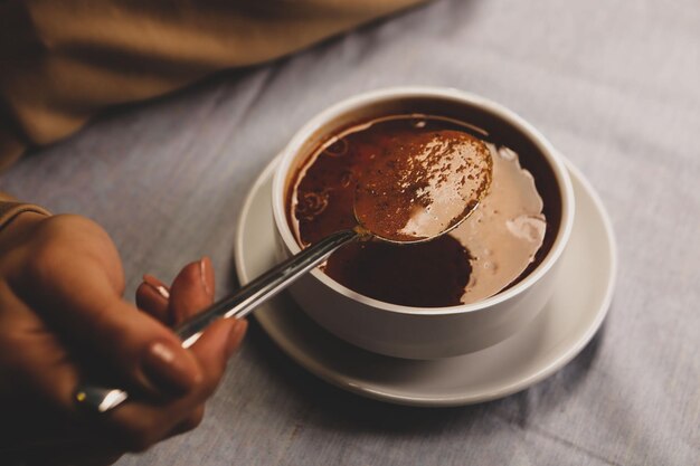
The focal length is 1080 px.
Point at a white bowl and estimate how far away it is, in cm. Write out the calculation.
Location: (422, 320)
Edge pixels: (390, 89), (444, 355)
Apparent size = √((444 − 390)² + (355 − 89)²) = 271 px
Physical size ≈ 10.5 cm
Distance = focal length × physical size ÷ apparent size = 1080 × 10.5 ÷ 271 = 41.8 cm
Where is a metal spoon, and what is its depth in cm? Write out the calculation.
Location: (380, 198)
Edge pixels: (78, 402), (484, 148)
Apparent size = √((484 − 78)² + (402 − 148)²) = 479 px
Physical size ≈ 19.3 cm
Distance = focal length × physical size ÷ apparent size = 1080 × 19.3 ÷ 479 = 43.5 cm
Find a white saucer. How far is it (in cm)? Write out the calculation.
Location: (450, 372)
Edge pixels: (262, 322), (604, 315)
Apparent size = √((604 − 262)² + (322 − 315)²) = 342 px
Physical size ≈ 13.8 cm
Distance = focal length × physical size ÷ apparent size = 1080 × 13.8 ÷ 342 = 43.6 cm
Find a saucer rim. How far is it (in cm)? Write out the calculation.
Location: (438, 399)
Edge pixels: (257, 319), (606, 312)
Apparent size = √((606 − 257)² + (319 − 312)²) = 349 px
Physical size ≈ 13.8 cm
Distance = focal length × physical size ÷ apparent size = 1080 × 13.8 ÷ 349 = 42.7 cm
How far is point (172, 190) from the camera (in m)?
0.521
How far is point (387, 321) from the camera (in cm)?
40.3
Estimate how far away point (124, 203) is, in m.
0.515
